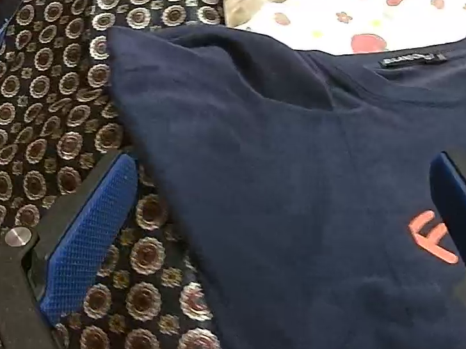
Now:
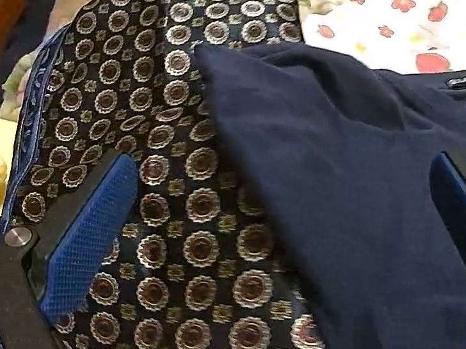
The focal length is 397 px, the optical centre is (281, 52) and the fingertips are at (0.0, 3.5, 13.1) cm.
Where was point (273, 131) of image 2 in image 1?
[173, 107]
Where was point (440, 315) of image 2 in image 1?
[369, 296]
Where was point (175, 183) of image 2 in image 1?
[86, 156]
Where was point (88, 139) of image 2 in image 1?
[22, 122]
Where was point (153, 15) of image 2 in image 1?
[83, 4]
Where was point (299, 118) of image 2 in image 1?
[206, 96]
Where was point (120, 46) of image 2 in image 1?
[53, 35]
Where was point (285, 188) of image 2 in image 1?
[182, 161]
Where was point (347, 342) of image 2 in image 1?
[265, 323]
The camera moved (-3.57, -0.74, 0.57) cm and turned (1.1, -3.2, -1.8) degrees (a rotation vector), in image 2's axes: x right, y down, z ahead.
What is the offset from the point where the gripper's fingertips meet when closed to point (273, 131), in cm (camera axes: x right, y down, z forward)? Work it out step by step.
Match in image 1: (173, 107)
Lens distortion: small
With the camera's turn undone = (173, 107) rotated by (-1.1, 3.2, 1.8) degrees = (194, 111)
Parallax in x = 194 - 273 = -79 px
Pixels from centre = 194 - 281 = -87 px
Depth = (focal length * move right - pixels from centre * move ahead) / parallax = (397 * (-3.57) - (-87) * 0.57) / (-79) = (-1417.29 - (-49.59)) / (-79) = -1367.7 / (-79) = 17.3 cm
Right of the camera = (x - centre x) * depth / focal length = (273 - 281) * 17.3 / 397 = -0.3 cm
Down from the camera = (y - centre y) * depth / focal length = (131 - 52) * 17.3 / 397 = 3.4 cm
Offset = (right, down, depth) - fingertips = (-0.3, 3.4, 17.3) - (0.0, 3.5, 13.1) = (-0.3, -0.1, 4.2) cm
Would closing now pinch that exact spot? no
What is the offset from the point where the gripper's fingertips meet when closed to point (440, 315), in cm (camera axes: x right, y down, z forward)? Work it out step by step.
Match in image 1: (369, 296)
Lens distortion: too large to triangulate
Estimated depth: about 15.3 cm
Right of the camera: about 7.9 cm
Down from the camera: about 13.1 cm
Offset = (right, down, depth) - fingertips = (7.9, 13.1, 15.3) - (0.0, 3.5, 13.1) = (7.9, 9.6, 2.2) cm
Would closing now pinch that exact spot? no
